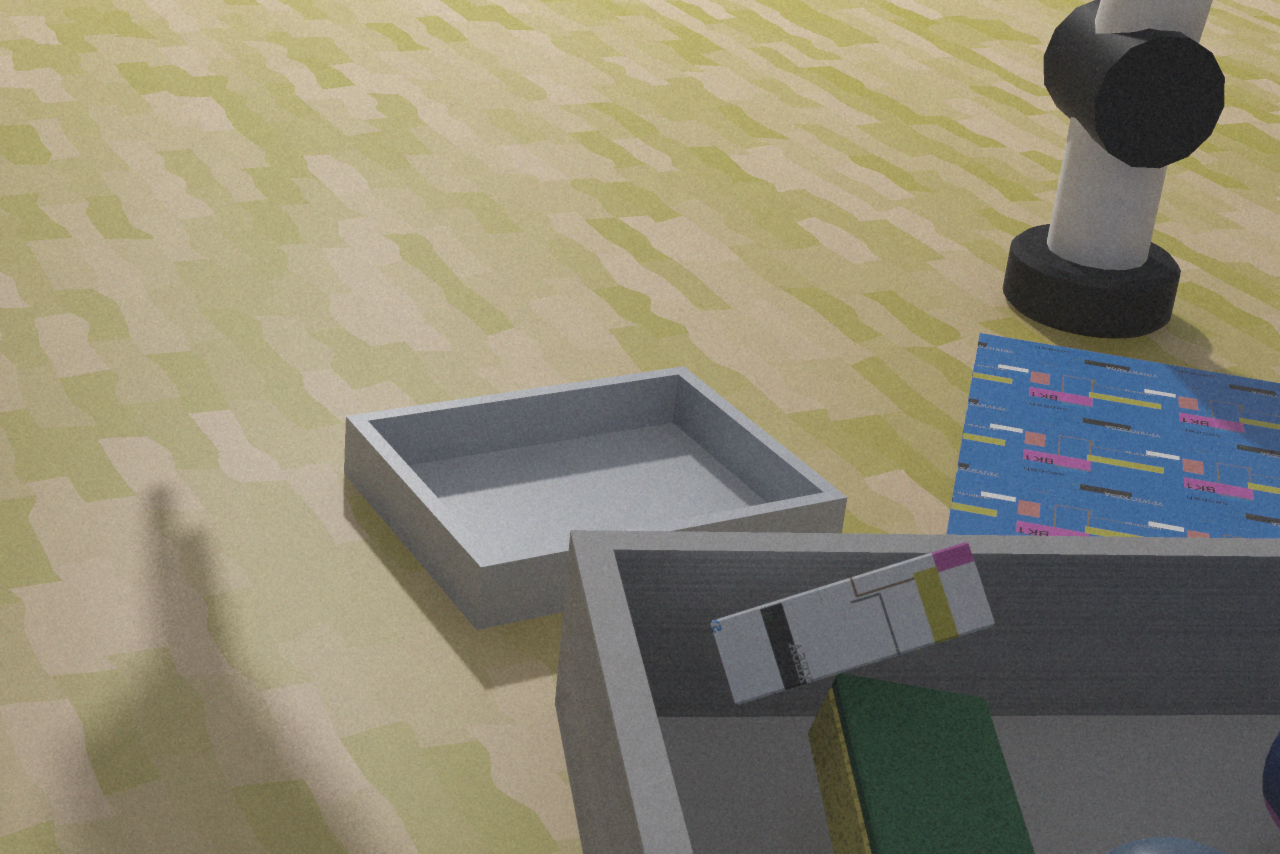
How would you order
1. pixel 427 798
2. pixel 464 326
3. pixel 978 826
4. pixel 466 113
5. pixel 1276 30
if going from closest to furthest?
pixel 978 826 → pixel 427 798 → pixel 464 326 → pixel 466 113 → pixel 1276 30

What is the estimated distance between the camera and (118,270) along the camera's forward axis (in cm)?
110.6

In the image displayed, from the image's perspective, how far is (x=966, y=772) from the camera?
0.660 meters

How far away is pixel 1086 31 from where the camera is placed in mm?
1126

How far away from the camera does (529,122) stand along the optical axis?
1406mm

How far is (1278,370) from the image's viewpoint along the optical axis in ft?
3.720

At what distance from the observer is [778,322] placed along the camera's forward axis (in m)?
1.128

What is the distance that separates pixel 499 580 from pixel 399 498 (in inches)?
3.16

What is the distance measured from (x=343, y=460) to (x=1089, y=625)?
1.146 ft

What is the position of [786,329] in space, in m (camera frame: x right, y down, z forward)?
(0.080, -0.053, 1.120)

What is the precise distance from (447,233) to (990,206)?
370 millimetres

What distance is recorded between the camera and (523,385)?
1023 millimetres

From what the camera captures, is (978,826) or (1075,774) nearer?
(978,826)

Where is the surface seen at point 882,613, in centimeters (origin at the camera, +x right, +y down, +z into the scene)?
(7.7, 5.9, 64.5)

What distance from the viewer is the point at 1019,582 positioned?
76.2 cm

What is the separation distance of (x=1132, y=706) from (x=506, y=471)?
30.0cm

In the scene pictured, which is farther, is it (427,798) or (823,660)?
(427,798)
